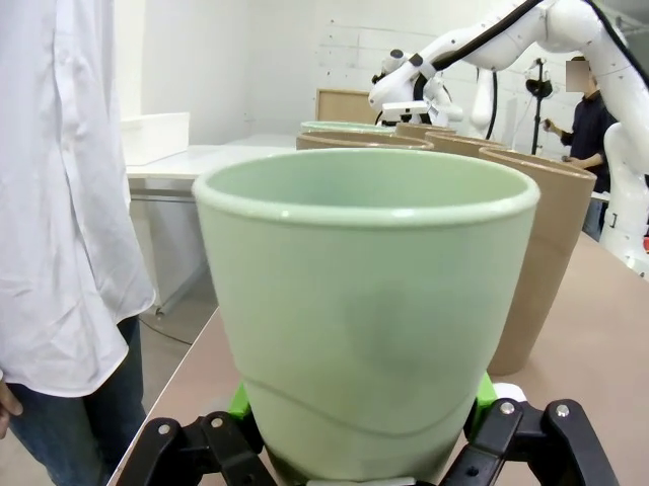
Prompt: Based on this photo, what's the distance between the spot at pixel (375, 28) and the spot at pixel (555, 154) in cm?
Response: About 199.8 centimetres

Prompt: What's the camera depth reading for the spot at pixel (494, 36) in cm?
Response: About 55.4 centimetres

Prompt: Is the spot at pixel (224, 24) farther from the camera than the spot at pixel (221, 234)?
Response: Yes

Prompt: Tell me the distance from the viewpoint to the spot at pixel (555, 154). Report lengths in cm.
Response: About 268.4 centimetres

